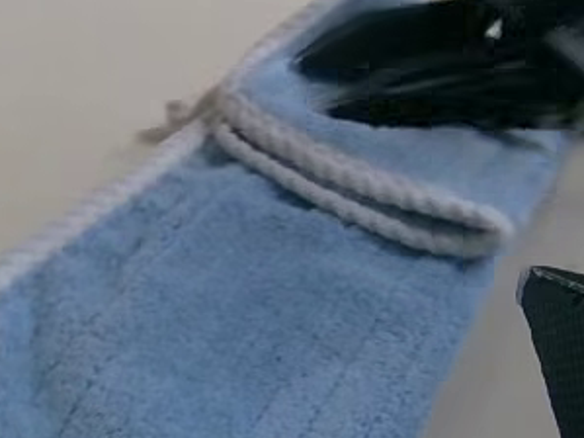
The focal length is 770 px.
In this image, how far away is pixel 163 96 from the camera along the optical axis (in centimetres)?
30.3

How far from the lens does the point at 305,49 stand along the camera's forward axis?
0.939 feet

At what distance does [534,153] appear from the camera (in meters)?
0.285

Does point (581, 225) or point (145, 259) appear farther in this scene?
point (581, 225)

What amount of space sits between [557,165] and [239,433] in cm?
17.8

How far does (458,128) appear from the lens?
28.2 centimetres

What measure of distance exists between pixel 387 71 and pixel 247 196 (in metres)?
0.078

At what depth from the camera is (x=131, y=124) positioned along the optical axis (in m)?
0.283

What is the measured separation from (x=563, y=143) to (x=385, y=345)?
0.145m

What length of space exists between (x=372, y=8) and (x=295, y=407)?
179mm

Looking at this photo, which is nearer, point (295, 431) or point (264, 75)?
point (295, 431)

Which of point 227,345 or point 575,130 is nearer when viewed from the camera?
point 227,345

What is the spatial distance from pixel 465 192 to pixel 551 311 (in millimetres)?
155

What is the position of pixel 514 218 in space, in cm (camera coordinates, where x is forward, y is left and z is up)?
(24.9, -6.8, 0.0)

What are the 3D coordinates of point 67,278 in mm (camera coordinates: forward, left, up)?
(198, 60, -16)

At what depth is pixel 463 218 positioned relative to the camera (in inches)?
9.12

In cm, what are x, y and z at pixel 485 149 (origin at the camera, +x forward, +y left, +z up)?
(27.7, -6.6, 2.4)

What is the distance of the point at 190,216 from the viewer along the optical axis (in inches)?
9.07

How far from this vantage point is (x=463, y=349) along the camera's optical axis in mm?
215

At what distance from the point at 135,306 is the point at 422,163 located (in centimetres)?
11.2

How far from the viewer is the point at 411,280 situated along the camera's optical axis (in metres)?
0.225
